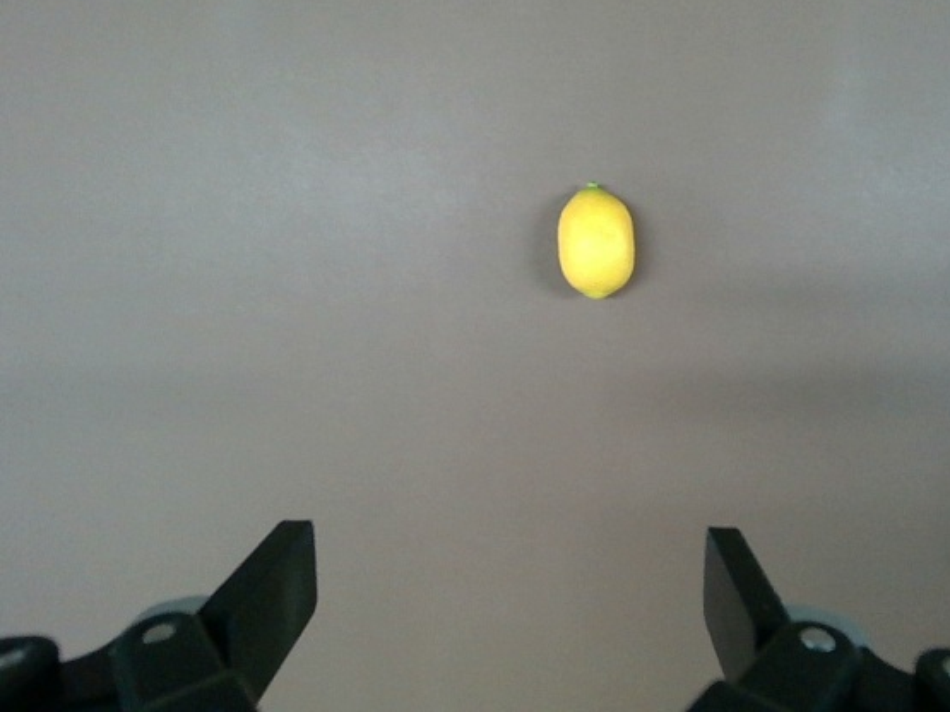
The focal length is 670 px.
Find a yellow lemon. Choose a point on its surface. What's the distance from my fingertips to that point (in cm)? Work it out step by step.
Where the fingertips would meet: at (511, 559), depth: about 16.4 cm
Yellow lemon: at (594, 219), depth: about 51.9 cm
Forward = object depth - fingertip depth = 51.9 - 16.4 = 35.5 cm
Right of the fingertips: about 4.3 cm
Down from the fingertips: about -13.1 cm
Distance = sqrt(forward^2 + right^2 + down^2) = sqrt(35.5^2 + 4.3^2 + (-13.1)^2) = 38.1 cm
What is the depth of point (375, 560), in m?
0.609
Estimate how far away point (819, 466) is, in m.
0.585
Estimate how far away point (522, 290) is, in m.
0.577
